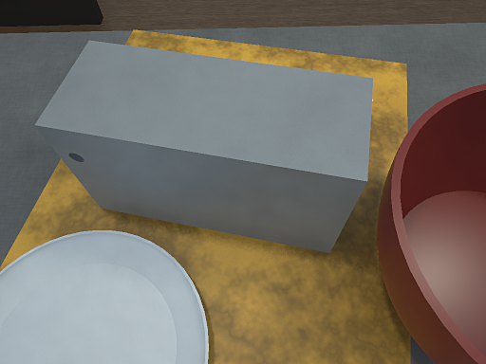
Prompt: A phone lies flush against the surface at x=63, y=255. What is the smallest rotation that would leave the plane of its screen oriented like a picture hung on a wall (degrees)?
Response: About 69°.

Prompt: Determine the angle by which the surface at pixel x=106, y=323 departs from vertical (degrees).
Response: About 90°.

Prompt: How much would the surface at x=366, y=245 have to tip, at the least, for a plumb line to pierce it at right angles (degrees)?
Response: About 0°.

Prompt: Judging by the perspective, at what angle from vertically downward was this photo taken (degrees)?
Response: About 31°.

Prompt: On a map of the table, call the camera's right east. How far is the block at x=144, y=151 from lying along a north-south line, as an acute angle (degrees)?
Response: About 75°.

